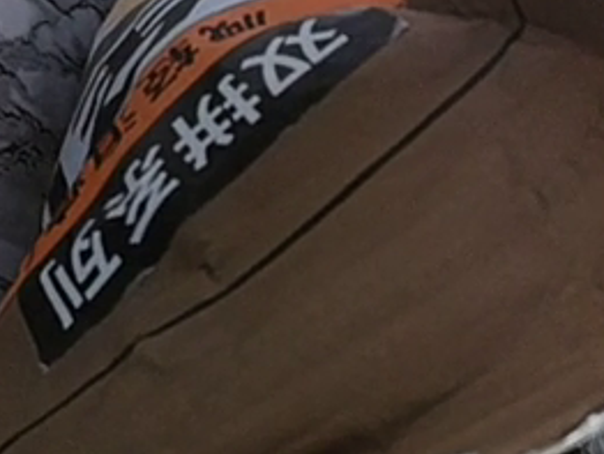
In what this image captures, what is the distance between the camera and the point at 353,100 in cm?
8.1

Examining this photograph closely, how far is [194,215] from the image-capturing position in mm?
83

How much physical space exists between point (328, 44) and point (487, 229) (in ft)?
0.114

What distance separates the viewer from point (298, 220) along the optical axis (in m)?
0.075

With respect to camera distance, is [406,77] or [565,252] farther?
[406,77]

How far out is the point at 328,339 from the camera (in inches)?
2.52

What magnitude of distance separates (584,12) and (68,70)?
6.97 inches

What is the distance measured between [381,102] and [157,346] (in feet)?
0.109

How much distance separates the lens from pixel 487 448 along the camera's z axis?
0.161ft

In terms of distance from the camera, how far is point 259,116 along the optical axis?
0.086 meters

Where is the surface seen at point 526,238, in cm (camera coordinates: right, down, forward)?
(1.8, 0.1, 6.1)

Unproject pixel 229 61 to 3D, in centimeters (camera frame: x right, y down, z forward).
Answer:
(-0.9, -2.1, 9.5)

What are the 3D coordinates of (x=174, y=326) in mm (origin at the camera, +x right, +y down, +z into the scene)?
(-12, 10, 74)

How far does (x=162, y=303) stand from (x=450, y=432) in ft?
0.117

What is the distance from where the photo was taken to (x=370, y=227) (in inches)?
2.76

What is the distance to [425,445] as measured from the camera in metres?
0.052

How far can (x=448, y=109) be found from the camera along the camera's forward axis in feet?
0.243

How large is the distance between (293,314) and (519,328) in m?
0.021

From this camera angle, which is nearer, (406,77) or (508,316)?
(508,316)
